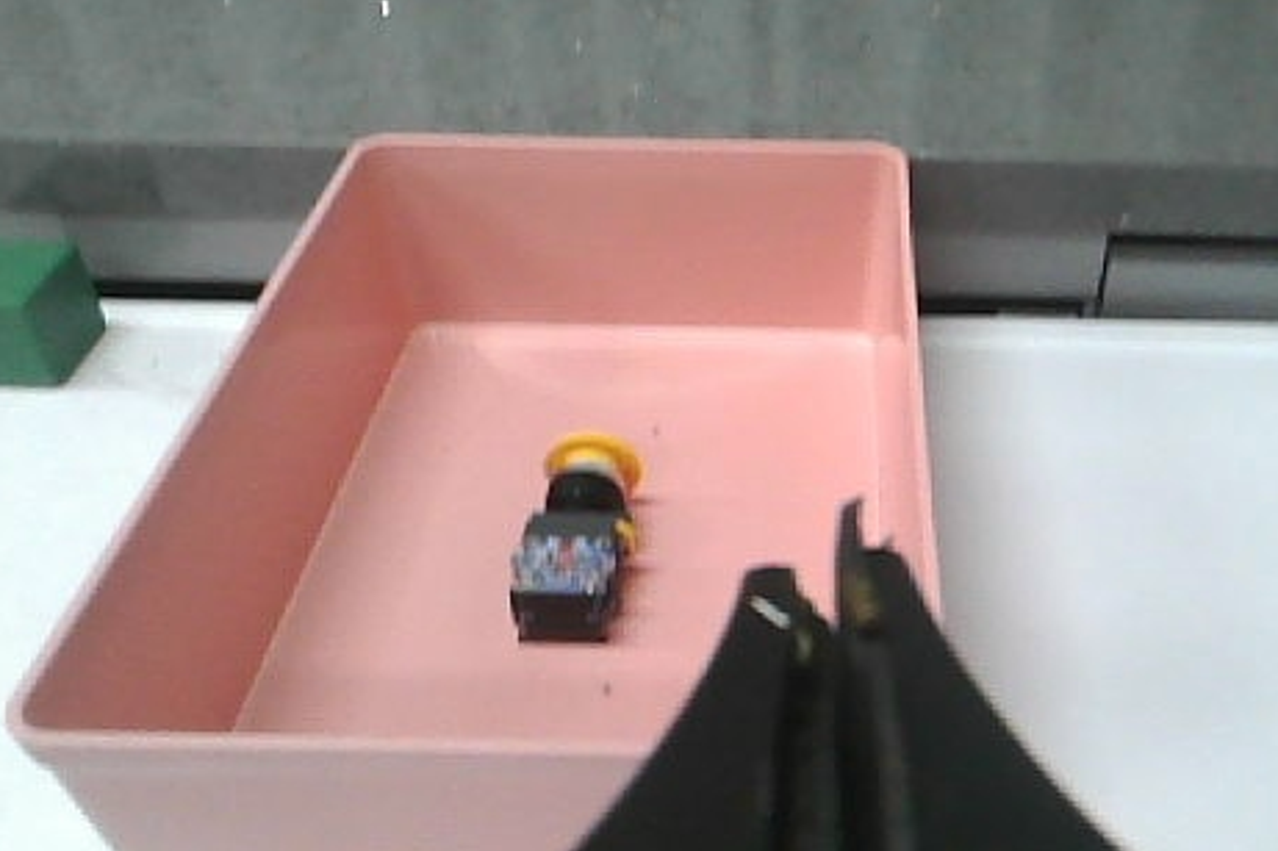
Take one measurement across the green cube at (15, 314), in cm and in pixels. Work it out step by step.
Real span ≈ 6.2 cm
Endpoints: (15, 242), (15, 383)
Span in pixels = 383 - 242 = 141 px
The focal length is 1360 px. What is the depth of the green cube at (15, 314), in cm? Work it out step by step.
Depth = focal length × real span / span in pixels = 1360 × 6.2 / 141 = 59.8 cm
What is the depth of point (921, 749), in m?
0.08
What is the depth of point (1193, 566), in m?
0.53
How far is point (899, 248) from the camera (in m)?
0.54
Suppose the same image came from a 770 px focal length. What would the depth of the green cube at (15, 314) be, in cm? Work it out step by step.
Depth = focal length × real span / span in pixels = 770 × 6.2 / 141 = 33.9 cm
